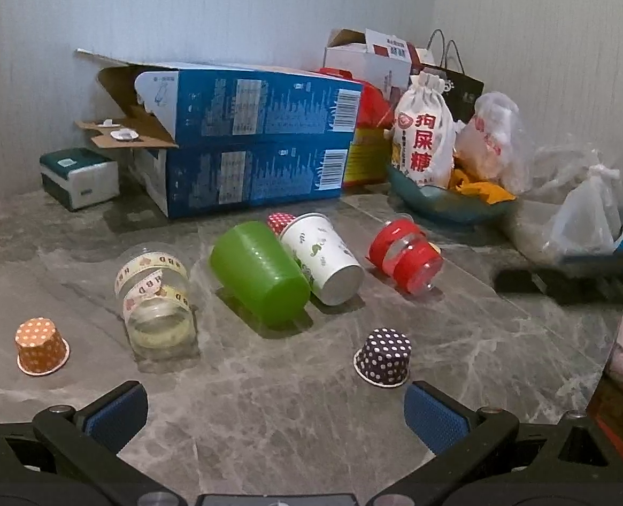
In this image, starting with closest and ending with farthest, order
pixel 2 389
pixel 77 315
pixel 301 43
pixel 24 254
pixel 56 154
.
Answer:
pixel 2 389, pixel 77 315, pixel 24 254, pixel 56 154, pixel 301 43

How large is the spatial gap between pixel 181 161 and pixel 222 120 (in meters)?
0.075

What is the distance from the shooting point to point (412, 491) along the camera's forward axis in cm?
6.0

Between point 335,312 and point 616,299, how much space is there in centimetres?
53.2

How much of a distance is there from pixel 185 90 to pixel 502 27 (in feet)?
2.902

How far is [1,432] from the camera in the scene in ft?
0.217

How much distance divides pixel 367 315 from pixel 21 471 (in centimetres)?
36.0

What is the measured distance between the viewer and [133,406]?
0.366 feet

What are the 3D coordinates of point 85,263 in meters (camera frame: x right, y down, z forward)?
(-0.252, 0.008, 0.397)

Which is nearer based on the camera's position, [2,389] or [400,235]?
[2,389]

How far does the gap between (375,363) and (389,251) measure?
15.9 cm

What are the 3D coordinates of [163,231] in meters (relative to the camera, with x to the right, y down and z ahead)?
(-0.187, -0.029, 0.485)

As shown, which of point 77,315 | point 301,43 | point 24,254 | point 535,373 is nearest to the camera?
point 77,315

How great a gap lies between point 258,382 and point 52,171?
483 mm

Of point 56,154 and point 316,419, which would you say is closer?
point 316,419

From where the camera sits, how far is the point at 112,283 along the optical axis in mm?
373

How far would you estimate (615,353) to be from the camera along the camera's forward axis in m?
0.428

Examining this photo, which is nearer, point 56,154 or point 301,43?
point 56,154

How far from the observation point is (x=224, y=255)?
1.167 feet

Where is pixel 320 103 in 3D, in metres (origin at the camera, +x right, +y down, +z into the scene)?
(0.016, -0.224, 0.569)

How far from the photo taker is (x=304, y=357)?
1.075 feet

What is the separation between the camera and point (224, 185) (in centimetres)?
54.2

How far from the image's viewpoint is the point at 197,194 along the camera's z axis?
20.55 inches
